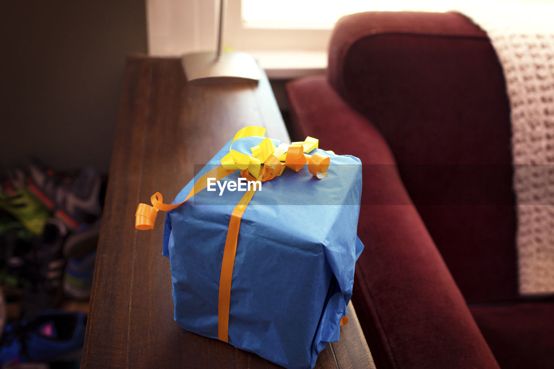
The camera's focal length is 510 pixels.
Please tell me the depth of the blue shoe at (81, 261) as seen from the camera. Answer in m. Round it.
1.08 m
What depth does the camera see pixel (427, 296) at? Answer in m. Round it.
0.68 m
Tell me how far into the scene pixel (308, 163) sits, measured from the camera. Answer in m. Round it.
0.58 m
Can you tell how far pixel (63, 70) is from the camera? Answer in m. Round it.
1.10 m
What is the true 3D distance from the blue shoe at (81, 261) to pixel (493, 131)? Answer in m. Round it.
0.87 m
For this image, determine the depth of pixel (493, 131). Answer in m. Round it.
0.95 m
